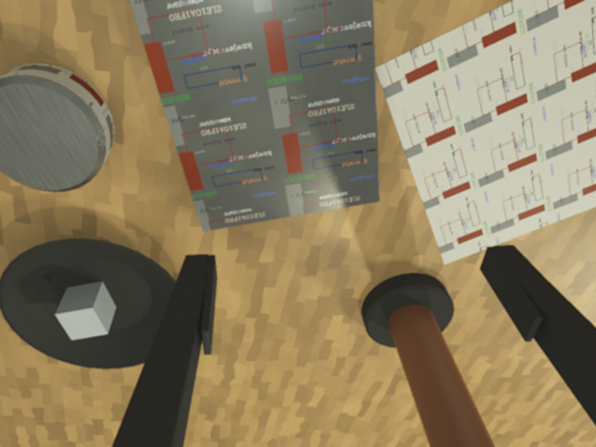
**Question:** Distance, the can near 44,127 to the surface at 74,83?
**Answer:** 3.5 cm

**Question:** Depth estimate for the surface at 484,119, please.
**Answer:** 36.2 cm

**Question:** What's the depth to the block near 86,310?
**Answer:** 38.3 cm

**Question:** What's the distance between the surface at 4,338 and the plate near 79,265?
**Answer:** 13.6 cm

